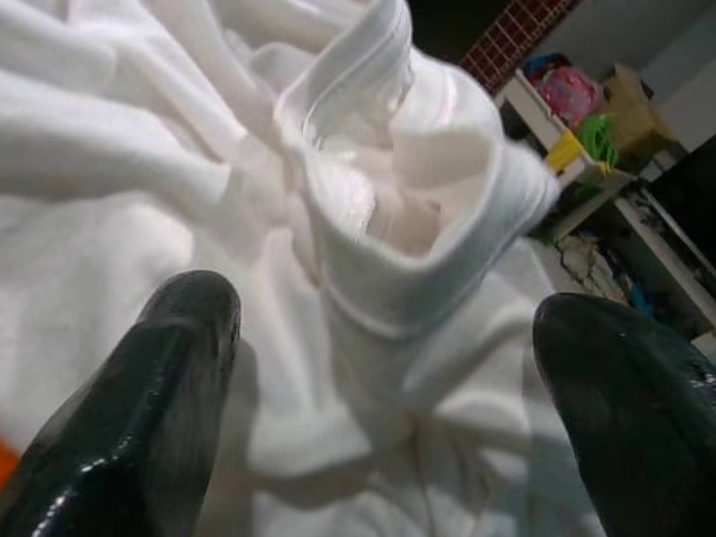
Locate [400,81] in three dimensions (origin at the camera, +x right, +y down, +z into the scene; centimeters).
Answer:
(1.2, -5.4, 15.7)

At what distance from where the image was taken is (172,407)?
2.60 inches

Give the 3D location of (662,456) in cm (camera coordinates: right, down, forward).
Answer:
(3.8, 2.3, 6.7)

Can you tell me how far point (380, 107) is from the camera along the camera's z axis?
0.15m

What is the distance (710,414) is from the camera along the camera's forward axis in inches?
2.48

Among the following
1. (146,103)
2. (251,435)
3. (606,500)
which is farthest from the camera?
(146,103)

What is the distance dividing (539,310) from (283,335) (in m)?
0.05

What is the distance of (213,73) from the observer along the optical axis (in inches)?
5.95

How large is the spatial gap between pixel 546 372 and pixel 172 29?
133mm

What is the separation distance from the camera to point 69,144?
0.11 metres

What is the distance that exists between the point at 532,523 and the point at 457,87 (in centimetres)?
12.0

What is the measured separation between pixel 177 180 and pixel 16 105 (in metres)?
0.03

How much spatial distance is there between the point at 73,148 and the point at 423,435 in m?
0.10

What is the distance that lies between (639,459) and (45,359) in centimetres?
10.3

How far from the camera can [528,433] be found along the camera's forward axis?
114mm

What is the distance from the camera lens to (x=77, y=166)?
0.11 metres

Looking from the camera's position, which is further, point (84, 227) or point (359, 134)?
point (359, 134)

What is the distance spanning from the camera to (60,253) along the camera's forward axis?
0.11m

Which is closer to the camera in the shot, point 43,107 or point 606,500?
point 606,500

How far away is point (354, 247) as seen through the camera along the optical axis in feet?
0.35

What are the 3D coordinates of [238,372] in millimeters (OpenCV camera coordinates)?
(-24, 21, 108)

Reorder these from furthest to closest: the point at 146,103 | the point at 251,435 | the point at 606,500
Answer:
the point at 146,103 > the point at 251,435 > the point at 606,500

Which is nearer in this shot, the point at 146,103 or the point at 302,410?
the point at 302,410
